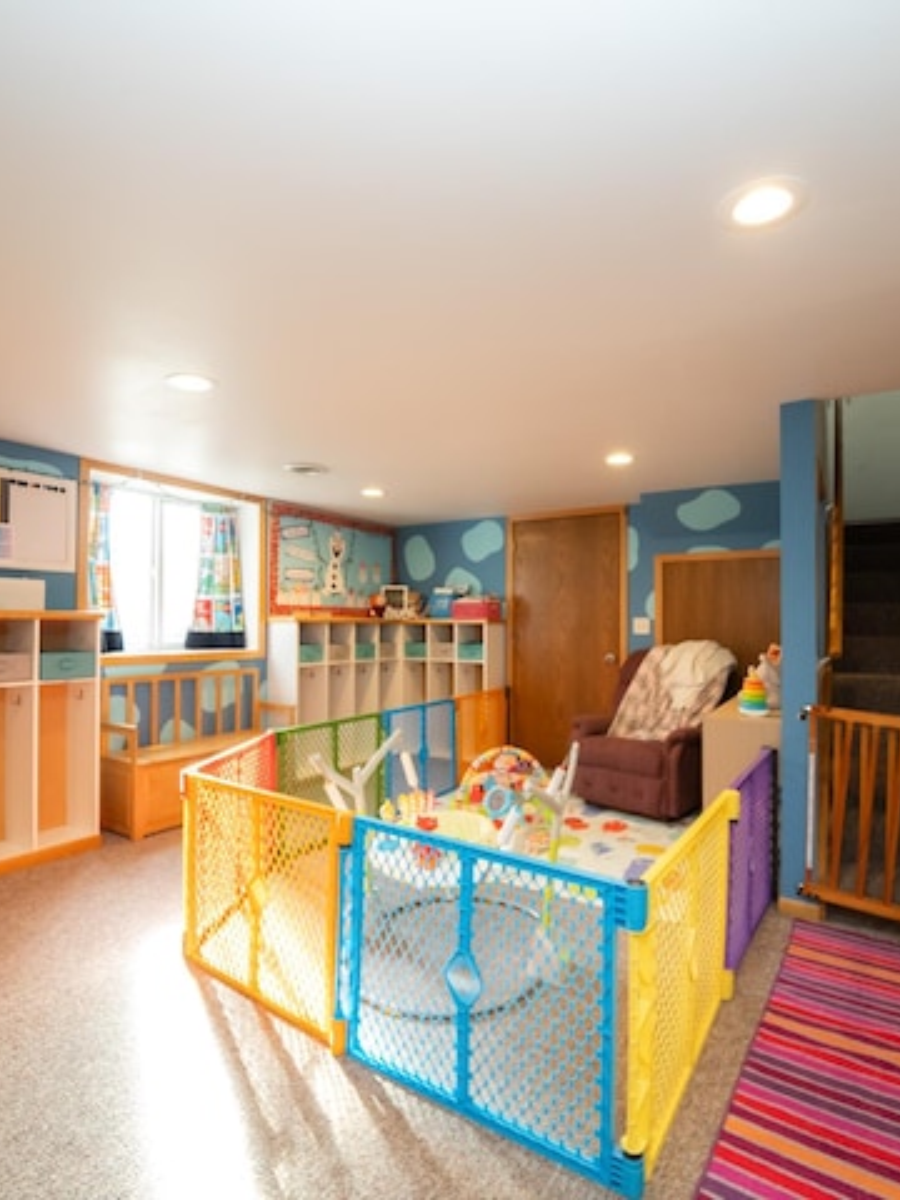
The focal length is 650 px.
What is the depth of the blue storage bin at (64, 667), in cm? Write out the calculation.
Edge pixels: (39, 666), (96, 665)
Physical size: about 29.9 cm
Size in pixels = sqrt((96 - 39)^2 + (666 - 665)^2) = 57 px
Distance = focal length * physical size / size in pixels = 650 * 29.9 / 57 = 341.0 cm
